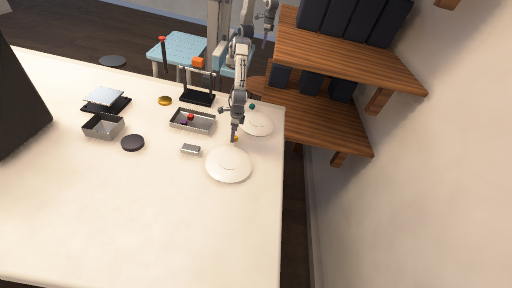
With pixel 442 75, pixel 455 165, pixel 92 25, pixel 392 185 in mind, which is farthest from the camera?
pixel 92 25

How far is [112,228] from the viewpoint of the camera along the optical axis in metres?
0.77

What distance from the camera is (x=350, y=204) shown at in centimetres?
149.0

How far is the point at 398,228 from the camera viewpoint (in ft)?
3.36

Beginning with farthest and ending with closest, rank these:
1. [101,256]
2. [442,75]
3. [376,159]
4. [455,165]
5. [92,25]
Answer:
[92,25], [376,159], [442,75], [455,165], [101,256]

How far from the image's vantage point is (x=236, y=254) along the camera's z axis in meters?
0.79

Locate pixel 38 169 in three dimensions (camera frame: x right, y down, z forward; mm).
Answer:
(-876, 103, 873)

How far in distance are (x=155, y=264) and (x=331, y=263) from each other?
1317mm

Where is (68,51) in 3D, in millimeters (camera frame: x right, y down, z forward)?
(-2881, -1421, 3328)

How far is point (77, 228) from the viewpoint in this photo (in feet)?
2.46

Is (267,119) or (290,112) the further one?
(290,112)

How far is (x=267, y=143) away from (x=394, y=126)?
0.71 meters

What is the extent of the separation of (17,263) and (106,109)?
0.74 metres

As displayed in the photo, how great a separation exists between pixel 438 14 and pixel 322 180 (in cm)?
143.8

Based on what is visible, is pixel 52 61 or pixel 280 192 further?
pixel 52 61

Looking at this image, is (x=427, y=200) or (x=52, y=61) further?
(x=52, y=61)

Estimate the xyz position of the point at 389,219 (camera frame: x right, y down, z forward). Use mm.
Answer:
(675, 382, 1096)

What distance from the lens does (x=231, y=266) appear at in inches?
29.73

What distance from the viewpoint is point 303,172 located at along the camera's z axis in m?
2.48

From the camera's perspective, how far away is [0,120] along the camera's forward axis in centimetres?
81.5

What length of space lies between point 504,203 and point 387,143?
620mm

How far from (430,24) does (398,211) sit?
957mm

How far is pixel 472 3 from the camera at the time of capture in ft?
2.92
